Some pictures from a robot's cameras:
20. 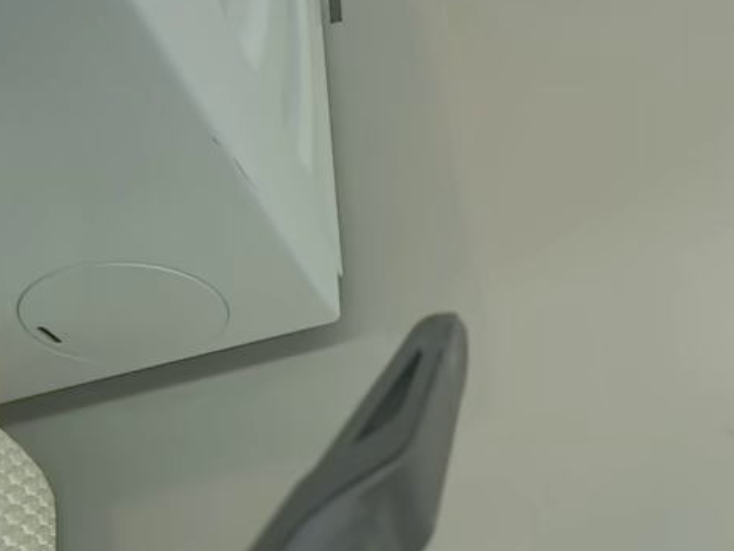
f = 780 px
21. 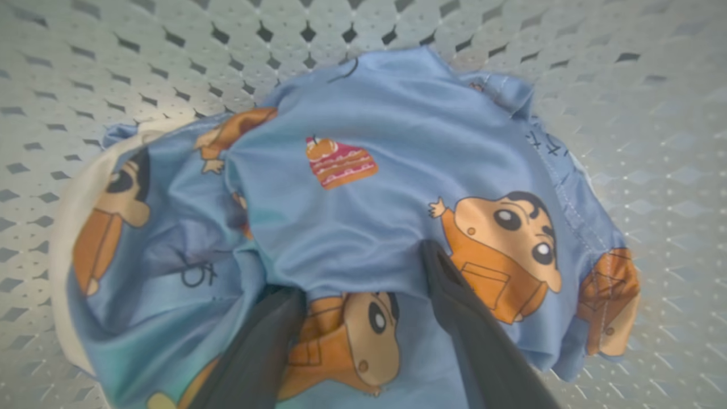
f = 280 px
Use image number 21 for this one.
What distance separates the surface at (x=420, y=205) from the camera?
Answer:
Roughly 3.8 in.
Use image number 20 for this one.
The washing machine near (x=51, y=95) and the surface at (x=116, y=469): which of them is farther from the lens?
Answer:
The surface at (x=116, y=469).
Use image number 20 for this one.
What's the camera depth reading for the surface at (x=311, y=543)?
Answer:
Roughly 2.8 in.
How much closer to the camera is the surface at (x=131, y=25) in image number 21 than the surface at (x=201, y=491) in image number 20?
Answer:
18.1 in.
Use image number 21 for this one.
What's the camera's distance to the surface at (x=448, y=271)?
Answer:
Roughly 3.4 in.
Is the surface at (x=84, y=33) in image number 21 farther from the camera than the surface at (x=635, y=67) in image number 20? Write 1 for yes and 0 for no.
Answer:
0
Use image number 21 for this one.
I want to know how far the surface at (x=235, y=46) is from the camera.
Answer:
Roughly 3.4 in.
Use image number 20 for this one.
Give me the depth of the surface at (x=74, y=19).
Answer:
Roughly 14.4 in.
